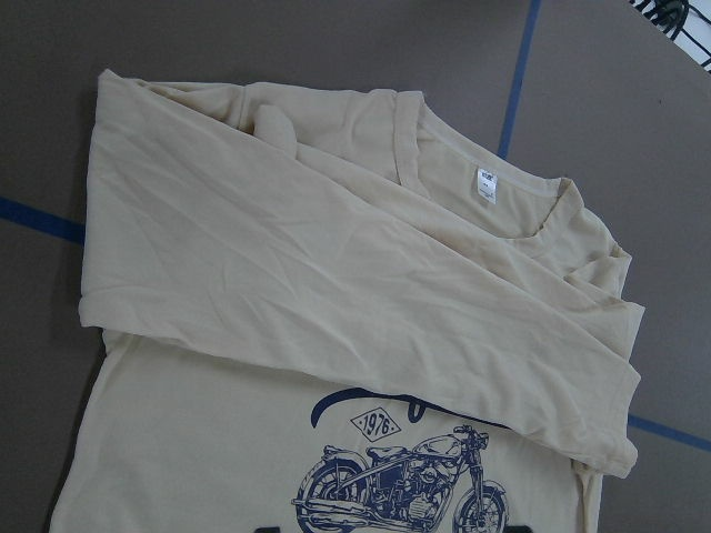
the point at 444,28 depth value: 0.400 m.
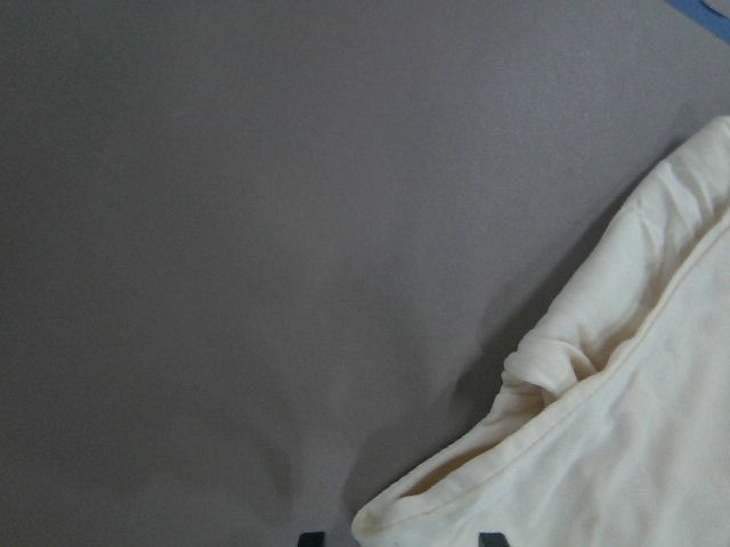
the point at 382,433 depth value: 0.178 m.
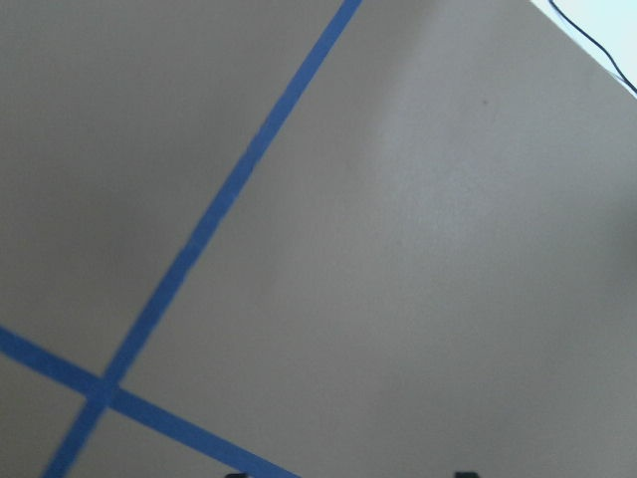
the point at 251,352 depth value: 0.248 m.
